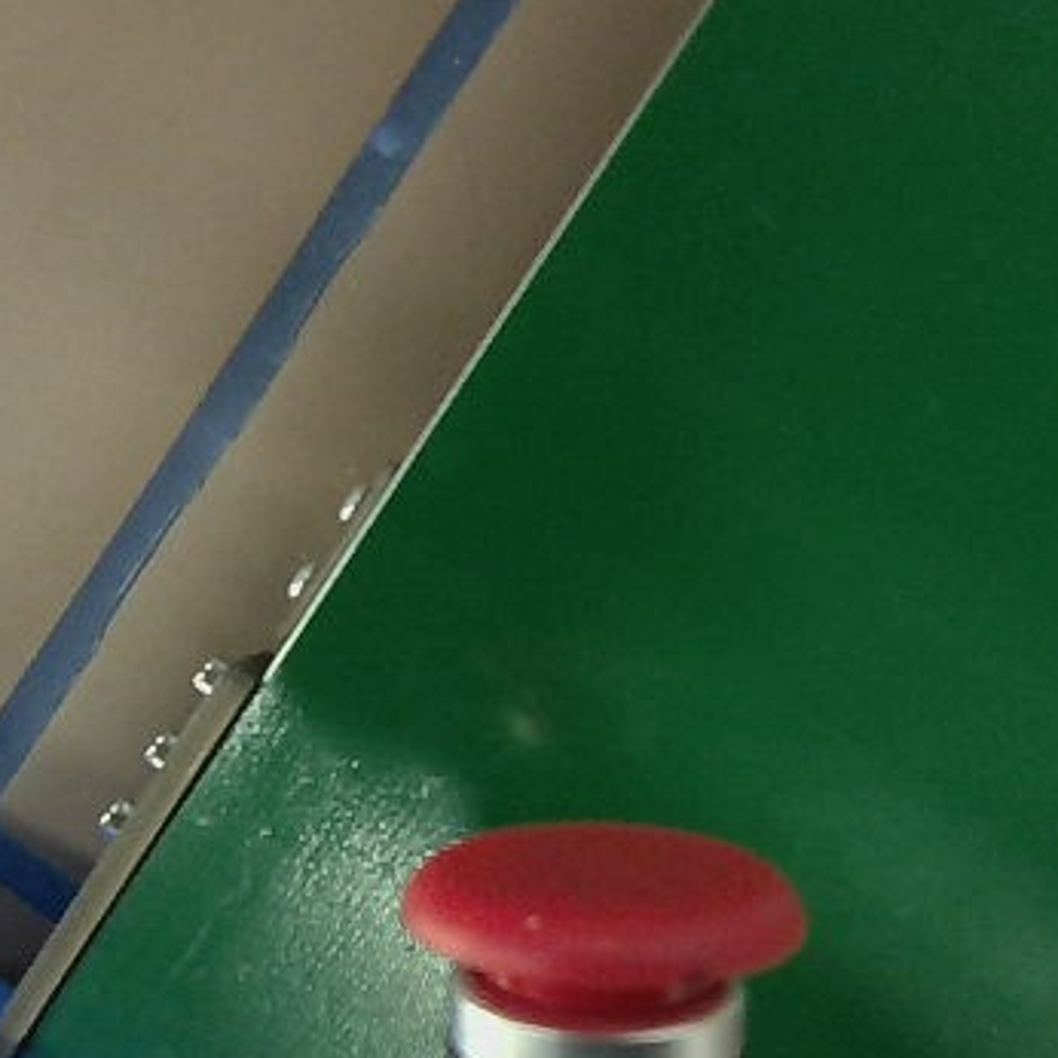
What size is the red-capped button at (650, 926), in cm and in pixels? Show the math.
Real span ≈ 4.2 cm
Endpoints: (408, 926), (805, 926)
Apparent span = 805 - 408 = 397 px
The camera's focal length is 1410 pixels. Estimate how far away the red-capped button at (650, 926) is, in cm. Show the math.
Depth = focal length * real span / apparent span = 1410 * 4.2 / 397 = 14.9 cm
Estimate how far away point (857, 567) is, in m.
0.208
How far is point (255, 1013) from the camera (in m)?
0.224
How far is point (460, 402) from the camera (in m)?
0.208
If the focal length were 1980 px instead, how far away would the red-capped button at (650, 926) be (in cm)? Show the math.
Depth = focal length * real span / apparent span = 1980 * 4.2 / 397 = 20.9 cm
